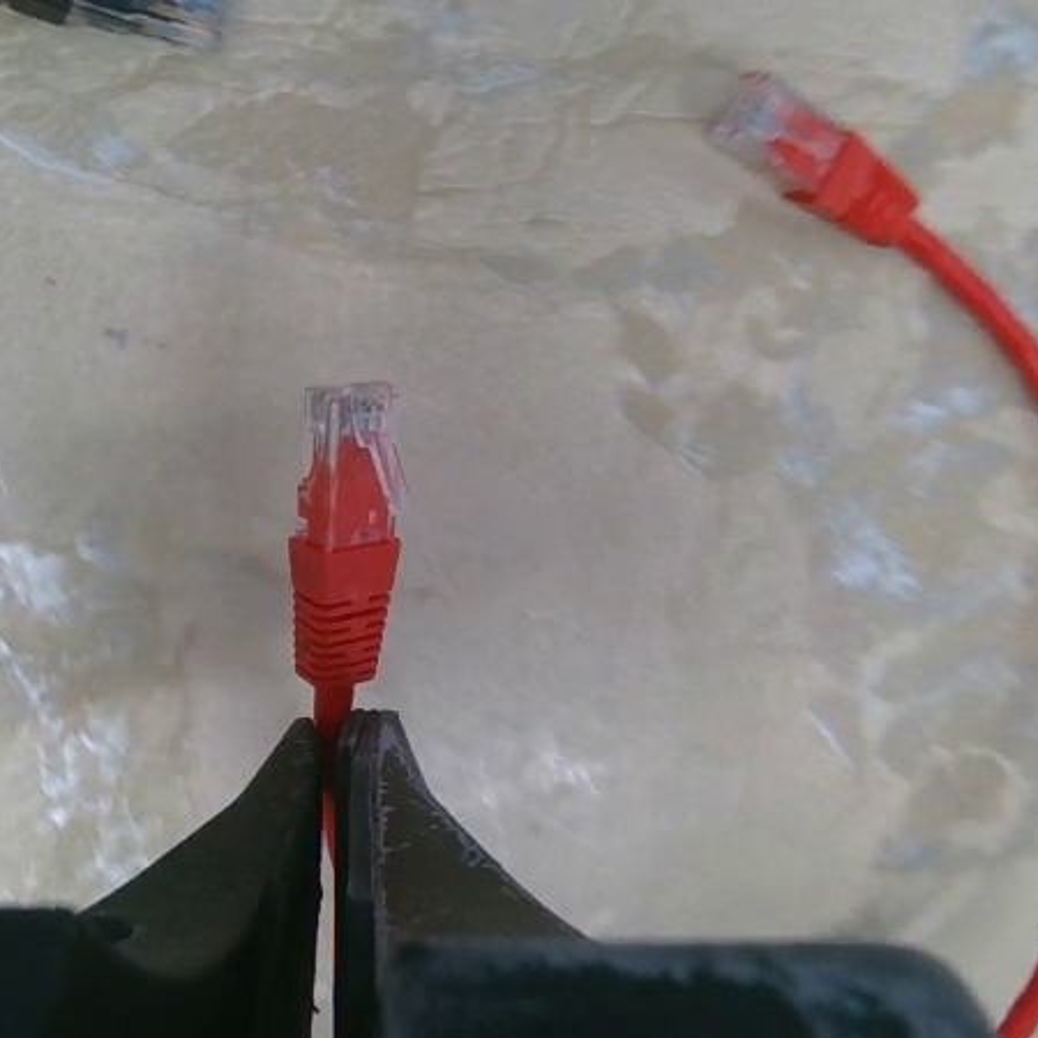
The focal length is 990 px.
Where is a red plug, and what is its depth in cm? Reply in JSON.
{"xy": [342, 540], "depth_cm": 13.2}
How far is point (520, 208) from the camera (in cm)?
16.8
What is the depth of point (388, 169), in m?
0.160
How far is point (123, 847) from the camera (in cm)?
17.2
